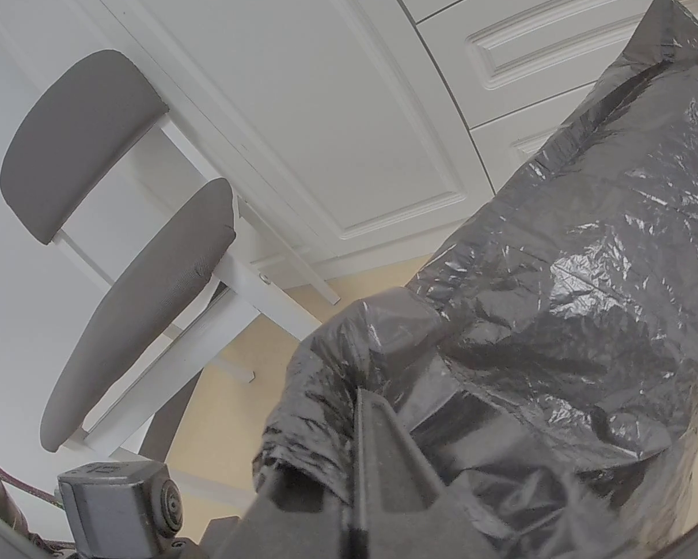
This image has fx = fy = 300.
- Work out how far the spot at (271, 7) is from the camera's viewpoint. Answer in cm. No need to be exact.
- Roughly 31 cm from the viewpoint.
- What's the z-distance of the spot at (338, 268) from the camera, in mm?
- 799 mm.
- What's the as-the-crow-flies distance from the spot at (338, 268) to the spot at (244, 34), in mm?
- That's roughly 580 mm.
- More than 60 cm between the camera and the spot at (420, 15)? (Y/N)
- N
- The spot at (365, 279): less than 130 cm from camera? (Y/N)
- Y
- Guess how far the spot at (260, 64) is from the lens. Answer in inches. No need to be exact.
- 15 in from the camera.
